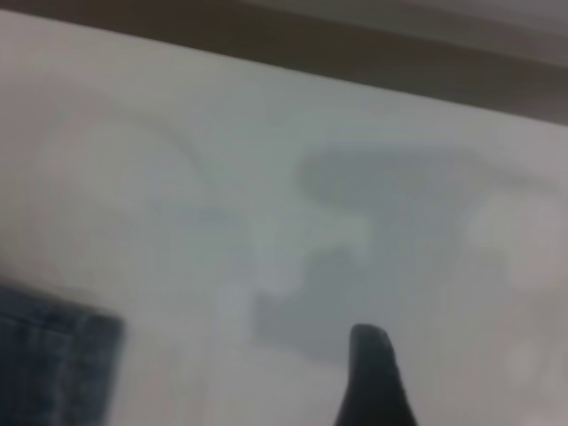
Input: what is distance of the denim hem @ (53,364) to the camera
Answer in cm. Tell me briefly.
Output: Roughly 29.3 centimeters from the viewpoint.
Input: Find the depth of the surface at (30,42). Answer in cm. Tell me briefly.
Output: It's roughly 29.8 centimeters from the lens.
Input: The denim hem @ (53,364) and the surface at (410,23): distance? Answer in cm. Tell me briefly.
Output: approx 28.2 centimeters
Input: Work out how far the surface at (270,292) is from the camera's viewpoint. Answer in cm. Tell me briefly.
Output: About 30.3 centimeters.
